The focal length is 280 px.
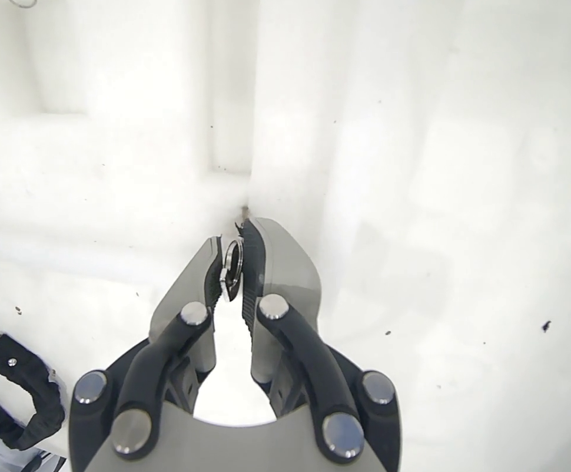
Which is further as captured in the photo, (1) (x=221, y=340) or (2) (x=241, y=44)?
(1) (x=221, y=340)

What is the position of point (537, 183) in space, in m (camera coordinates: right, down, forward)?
(0.122, -0.025, 0.143)

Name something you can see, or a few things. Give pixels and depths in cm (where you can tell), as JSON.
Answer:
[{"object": "white foam tray", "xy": [57, 175], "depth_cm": 14.1}, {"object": "key", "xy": [231, 278]}]

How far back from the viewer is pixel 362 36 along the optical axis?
0.11 meters

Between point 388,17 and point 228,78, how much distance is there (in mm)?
67

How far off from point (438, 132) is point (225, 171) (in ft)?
0.34

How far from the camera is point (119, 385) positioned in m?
0.07

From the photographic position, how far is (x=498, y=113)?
13.1cm

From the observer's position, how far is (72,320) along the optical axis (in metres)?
0.22

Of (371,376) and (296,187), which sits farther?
(296,187)

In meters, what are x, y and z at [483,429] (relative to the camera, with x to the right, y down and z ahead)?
(0.155, 0.151, 0.222)

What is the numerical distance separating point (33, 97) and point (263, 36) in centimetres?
11.9

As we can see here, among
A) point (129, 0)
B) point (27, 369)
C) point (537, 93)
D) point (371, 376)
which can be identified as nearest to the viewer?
point (371, 376)

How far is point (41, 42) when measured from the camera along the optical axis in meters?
0.11

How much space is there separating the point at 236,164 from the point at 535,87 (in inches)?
5.43

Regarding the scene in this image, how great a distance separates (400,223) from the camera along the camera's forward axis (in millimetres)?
158

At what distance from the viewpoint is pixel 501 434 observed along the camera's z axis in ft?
0.73

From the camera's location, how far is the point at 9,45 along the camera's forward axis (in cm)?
10.9
